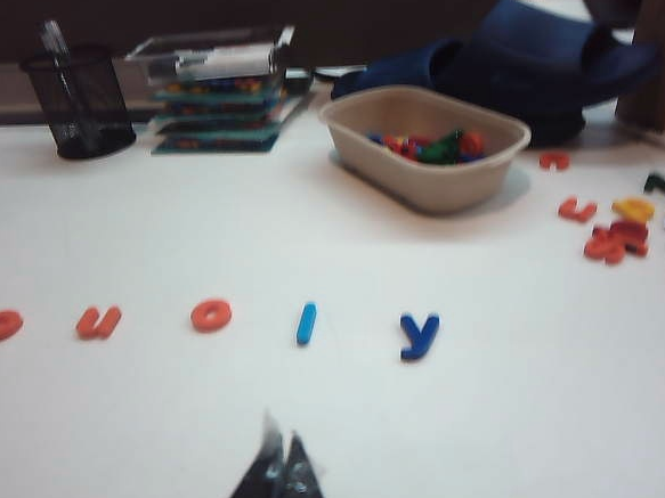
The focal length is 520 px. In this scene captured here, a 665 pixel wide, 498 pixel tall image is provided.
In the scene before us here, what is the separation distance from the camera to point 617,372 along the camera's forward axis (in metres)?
0.265

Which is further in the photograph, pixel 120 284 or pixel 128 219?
pixel 128 219

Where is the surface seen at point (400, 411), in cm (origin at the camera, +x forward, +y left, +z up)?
(25.6, -3.4, -8.0)

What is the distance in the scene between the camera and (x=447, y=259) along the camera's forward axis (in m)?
0.356

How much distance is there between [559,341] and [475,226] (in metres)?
0.123

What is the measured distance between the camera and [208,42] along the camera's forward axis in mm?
621

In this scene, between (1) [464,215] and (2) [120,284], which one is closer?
(2) [120,284]

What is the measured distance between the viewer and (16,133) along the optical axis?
25.35 inches

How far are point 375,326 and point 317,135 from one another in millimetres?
306

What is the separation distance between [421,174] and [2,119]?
0.614 meters

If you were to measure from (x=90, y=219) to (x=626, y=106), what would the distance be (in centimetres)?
50.8

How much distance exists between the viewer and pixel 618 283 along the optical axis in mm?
321

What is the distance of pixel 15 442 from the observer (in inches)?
10.23

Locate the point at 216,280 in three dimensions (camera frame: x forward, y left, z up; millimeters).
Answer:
(358, 80, -22)

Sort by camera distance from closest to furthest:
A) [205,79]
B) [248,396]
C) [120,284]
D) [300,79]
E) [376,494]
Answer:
[376,494] → [248,396] → [120,284] → [205,79] → [300,79]

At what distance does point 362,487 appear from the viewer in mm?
226

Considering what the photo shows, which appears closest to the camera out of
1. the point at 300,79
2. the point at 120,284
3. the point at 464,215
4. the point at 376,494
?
the point at 376,494

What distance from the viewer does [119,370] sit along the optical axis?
0.295 m

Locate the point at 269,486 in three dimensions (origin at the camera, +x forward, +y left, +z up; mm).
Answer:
(83, 10, -38)

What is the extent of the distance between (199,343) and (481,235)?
0.689 feet

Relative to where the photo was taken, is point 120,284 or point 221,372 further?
point 120,284

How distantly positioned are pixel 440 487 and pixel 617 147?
382mm

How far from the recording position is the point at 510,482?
0.728ft
